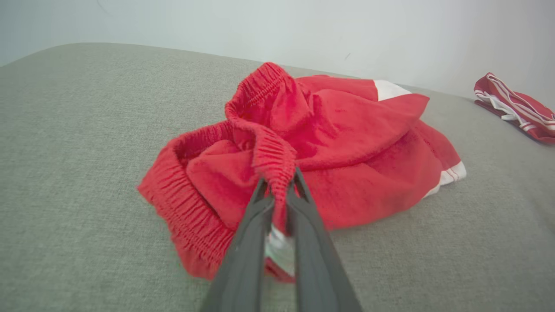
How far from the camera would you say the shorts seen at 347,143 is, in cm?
16.1

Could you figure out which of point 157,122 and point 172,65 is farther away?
point 172,65

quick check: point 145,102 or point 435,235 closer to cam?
point 435,235

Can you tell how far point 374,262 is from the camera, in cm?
14.1

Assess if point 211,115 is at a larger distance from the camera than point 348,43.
no

